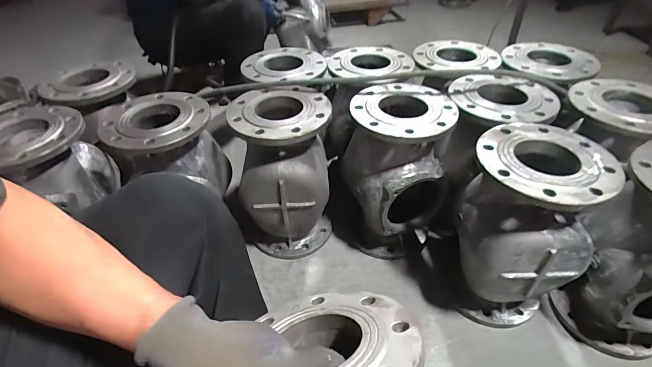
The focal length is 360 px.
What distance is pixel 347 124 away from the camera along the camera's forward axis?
0.936m

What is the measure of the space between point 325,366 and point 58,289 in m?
0.234

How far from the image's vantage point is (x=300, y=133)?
68.8 cm

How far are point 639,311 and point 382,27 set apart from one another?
204.0 centimetres

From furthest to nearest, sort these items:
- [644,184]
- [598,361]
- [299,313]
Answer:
[598,361]
[644,184]
[299,313]

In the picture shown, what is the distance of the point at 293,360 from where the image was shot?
0.311m

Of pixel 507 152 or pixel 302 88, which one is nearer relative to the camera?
pixel 507 152

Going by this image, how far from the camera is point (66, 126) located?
72.9cm

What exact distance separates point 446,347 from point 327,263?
319 mm

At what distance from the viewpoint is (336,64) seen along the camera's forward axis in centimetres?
89.7

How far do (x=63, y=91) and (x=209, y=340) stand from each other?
2.664ft

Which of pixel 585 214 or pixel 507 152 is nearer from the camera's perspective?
pixel 507 152

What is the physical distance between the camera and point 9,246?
0.282m

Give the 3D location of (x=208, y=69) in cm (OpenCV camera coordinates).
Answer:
(-46.9, -45.6, 143.9)

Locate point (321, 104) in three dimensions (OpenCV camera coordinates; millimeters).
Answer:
(-10, -163, 755)

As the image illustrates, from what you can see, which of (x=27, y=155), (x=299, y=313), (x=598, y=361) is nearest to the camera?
(x=299, y=313)

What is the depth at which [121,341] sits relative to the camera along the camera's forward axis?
0.974ft

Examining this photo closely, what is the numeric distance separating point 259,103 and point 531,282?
626mm

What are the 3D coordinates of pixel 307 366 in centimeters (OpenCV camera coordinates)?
(-1.6, 15.9, 31.4)

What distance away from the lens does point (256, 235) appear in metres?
0.948

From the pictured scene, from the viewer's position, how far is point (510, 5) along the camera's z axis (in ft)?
4.810

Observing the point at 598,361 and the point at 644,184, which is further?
the point at 598,361

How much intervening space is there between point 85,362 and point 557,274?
696 mm
